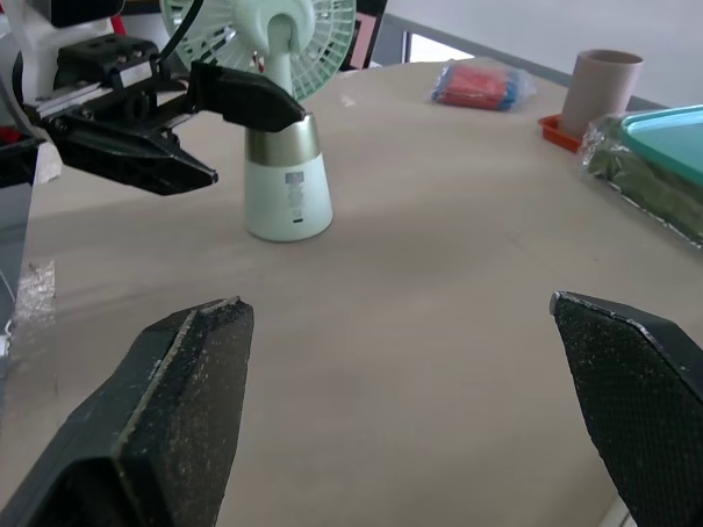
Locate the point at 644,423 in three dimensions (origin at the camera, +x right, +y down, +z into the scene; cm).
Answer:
(4.6, 2.5, 7.0)

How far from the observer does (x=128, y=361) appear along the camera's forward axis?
0.066m

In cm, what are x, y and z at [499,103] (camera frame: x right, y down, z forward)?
(20.8, -22.5, 63.7)

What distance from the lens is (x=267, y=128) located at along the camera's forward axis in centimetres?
25.4

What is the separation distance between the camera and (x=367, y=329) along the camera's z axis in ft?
1.011

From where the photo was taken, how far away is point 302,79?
0.359 meters

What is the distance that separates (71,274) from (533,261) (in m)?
0.367

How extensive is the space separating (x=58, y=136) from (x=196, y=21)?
0.162 metres

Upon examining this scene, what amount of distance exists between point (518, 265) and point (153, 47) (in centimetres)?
29.1

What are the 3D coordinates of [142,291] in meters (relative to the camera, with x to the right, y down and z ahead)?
(-0.156, 0.021, 0.340)

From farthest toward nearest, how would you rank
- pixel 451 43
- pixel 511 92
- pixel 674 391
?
1. pixel 451 43
2. pixel 511 92
3. pixel 674 391

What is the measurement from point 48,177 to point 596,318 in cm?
55.8

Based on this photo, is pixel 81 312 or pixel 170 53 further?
pixel 81 312

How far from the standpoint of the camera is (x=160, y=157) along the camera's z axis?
0.187 m

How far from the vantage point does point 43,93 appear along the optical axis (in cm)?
22.5

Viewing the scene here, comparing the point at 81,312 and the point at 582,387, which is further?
the point at 81,312

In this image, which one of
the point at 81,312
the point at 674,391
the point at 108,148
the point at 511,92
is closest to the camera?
the point at 674,391

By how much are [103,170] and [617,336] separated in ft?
0.668

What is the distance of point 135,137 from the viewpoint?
0.191 metres

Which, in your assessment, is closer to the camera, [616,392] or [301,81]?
[616,392]

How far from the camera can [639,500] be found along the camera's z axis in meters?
0.071

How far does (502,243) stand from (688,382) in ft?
1.101

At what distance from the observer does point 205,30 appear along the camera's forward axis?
318mm
